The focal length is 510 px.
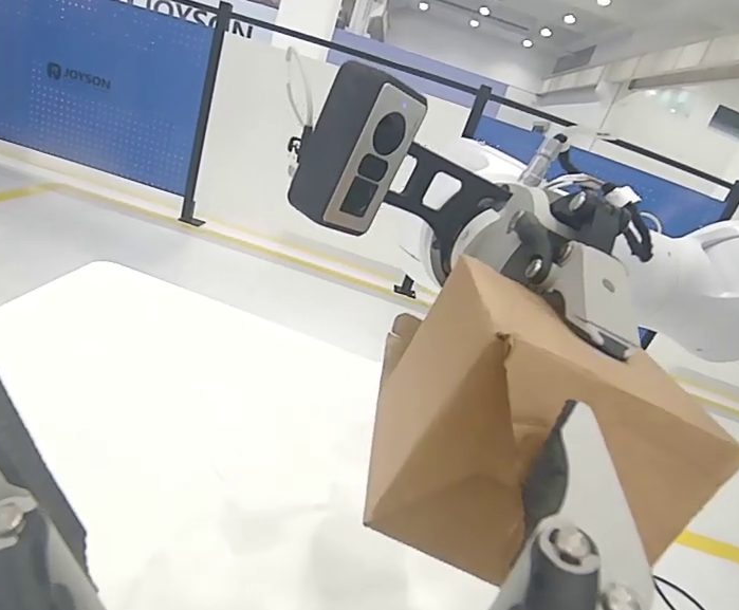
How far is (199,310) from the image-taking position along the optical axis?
0.658 meters

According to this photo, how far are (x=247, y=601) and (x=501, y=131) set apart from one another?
2980 millimetres

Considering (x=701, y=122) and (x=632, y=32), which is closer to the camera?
(x=701, y=122)

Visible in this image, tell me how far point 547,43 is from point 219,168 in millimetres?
5035

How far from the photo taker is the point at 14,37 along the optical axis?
2777mm

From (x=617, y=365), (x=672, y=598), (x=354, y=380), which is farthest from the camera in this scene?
(x=672, y=598)

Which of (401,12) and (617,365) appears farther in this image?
(401,12)

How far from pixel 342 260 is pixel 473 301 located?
3.089 meters

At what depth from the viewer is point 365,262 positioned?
3249mm

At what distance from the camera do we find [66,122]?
9.652 feet

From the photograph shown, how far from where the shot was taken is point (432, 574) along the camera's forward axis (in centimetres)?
39.0

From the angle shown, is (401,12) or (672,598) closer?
(672,598)

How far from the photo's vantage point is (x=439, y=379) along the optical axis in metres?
0.159

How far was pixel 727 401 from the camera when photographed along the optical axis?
3.507 meters

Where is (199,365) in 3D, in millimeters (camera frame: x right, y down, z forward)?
(-187, 65, 538)

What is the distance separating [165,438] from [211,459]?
4.5 centimetres

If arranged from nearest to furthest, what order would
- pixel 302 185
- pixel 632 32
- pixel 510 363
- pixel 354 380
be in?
1. pixel 510 363
2. pixel 302 185
3. pixel 354 380
4. pixel 632 32

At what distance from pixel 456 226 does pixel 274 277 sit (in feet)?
8.333

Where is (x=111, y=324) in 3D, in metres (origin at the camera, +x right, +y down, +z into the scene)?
(-0.291, 0.018, 0.543)

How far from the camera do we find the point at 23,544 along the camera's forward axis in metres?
0.062

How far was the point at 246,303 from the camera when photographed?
7.564 feet

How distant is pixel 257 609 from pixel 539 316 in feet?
0.849

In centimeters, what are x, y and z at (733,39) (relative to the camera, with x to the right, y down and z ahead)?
(341.2, -248.6, 537.4)
